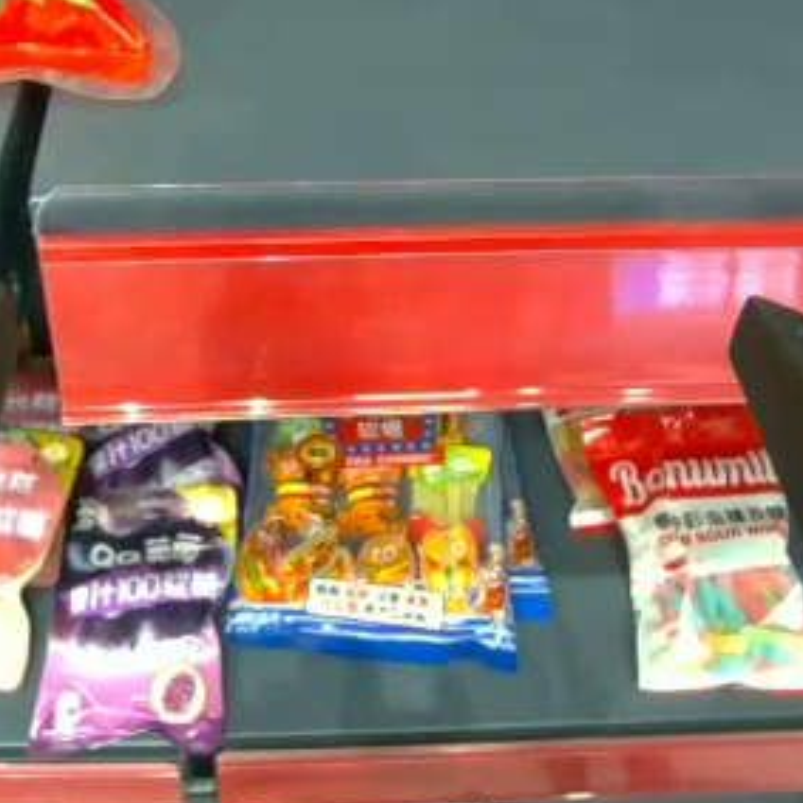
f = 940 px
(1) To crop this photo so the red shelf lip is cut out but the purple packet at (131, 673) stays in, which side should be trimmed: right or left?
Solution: Right.
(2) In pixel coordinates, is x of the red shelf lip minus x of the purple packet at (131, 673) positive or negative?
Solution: Positive.
